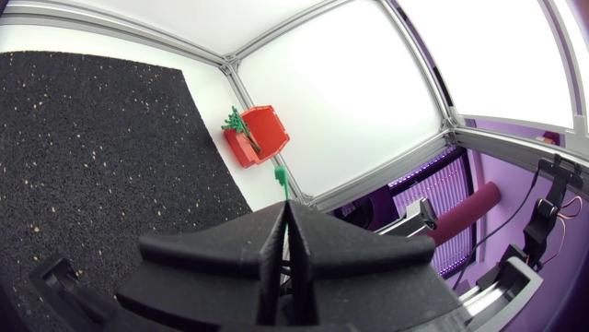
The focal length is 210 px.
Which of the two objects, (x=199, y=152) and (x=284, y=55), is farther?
(x=284, y=55)

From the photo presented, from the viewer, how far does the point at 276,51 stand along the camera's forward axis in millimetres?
809

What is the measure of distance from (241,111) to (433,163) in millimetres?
2630

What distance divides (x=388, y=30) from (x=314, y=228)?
0.928 metres

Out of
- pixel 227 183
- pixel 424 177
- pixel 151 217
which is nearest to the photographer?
pixel 151 217

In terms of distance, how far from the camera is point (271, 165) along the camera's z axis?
83.2 cm

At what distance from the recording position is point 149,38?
1.290ft

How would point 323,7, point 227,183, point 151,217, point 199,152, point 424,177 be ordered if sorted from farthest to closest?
point 424,177 > point 323,7 > point 227,183 > point 199,152 > point 151,217

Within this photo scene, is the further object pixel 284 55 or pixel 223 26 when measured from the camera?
pixel 284 55

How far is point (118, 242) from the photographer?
17.7cm

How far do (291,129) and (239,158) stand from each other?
33.0 centimetres

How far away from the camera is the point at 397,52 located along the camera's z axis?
0.712 meters

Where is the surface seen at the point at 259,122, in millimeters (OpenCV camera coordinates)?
(-93, -101, 742)

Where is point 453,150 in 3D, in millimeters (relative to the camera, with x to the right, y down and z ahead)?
(2275, 5, 2169)

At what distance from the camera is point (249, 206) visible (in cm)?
53.6

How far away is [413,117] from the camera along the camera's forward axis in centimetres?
75.1

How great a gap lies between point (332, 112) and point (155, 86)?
2.122 ft

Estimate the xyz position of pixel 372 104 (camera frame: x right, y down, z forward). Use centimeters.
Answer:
(34.8, -18.4, 77.8)

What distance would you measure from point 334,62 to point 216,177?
2.082ft

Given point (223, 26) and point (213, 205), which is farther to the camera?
point (223, 26)

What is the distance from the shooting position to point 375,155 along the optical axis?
81.4 centimetres

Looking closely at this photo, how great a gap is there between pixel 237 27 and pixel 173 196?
0.620 meters

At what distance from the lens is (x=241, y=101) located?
0.846 m
